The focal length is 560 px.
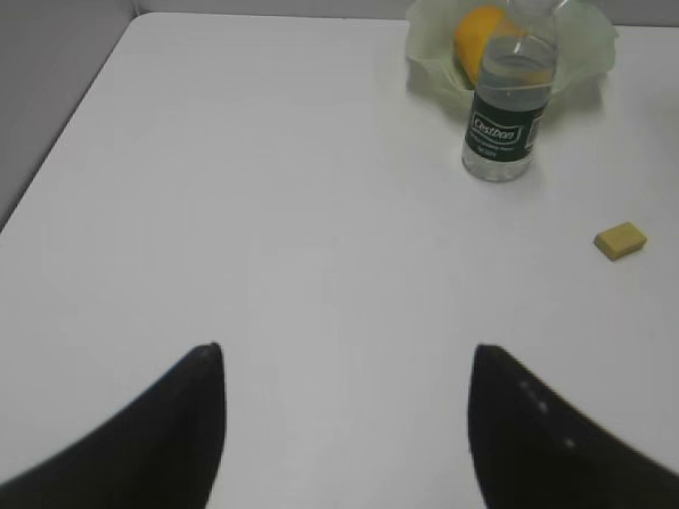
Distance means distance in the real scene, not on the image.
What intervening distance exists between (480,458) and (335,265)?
1.065 feet

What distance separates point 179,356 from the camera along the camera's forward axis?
0.385m

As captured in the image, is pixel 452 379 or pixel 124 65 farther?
pixel 124 65

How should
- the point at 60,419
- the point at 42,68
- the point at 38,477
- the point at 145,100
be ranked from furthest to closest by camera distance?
1. the point at 145,100
2. the point at 42,68
3. the point at 60,419
4. the point at 38,477

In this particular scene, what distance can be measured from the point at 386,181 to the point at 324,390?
0.205 m

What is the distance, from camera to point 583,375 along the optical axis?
37.6 centimetres

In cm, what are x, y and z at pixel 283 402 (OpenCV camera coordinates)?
(-3.6, 9.5, 36.4)

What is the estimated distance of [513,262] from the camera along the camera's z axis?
437 millimetres

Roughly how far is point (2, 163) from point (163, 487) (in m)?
0.468

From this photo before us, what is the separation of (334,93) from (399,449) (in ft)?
1.216

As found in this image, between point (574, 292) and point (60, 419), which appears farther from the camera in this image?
point (574, 292)

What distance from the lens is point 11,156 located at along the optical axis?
47.4cm

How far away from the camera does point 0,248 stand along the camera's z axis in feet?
1.462

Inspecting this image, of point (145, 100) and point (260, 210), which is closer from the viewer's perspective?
point (260, 210)

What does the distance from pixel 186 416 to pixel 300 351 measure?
29.6cm

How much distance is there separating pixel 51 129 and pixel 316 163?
0.253m

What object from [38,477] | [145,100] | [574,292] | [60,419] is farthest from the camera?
[145,100]

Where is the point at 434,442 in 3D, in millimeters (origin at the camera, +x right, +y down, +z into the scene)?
(58, 114, 348)

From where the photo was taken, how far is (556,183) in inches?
19.37

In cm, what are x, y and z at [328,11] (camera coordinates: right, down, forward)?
(-1.3, -29.4, 67.2)

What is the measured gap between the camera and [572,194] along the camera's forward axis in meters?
0.484

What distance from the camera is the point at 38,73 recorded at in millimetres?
501

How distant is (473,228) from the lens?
0.459 meters
